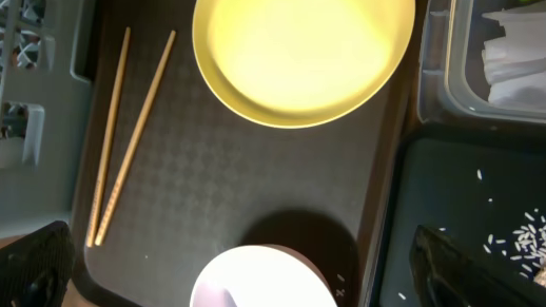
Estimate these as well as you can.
How far away from the fingertips is the yellow plate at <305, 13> in cm? 25.3 cm
Before grasping, in my camera's picture, do I need to go up or down to point straight at the white bowl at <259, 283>? Down
Q: lateral offset of the white bowl from the end effector's fingertips. I need it in cm. Right: 1.9 cm
Which way should I jog the tool to line it up with the black tray at <441, 196>, left or right? Right
What is the forward (approach-axis) distance from the jaw tips to the white bowl in cm? 14.3 cm
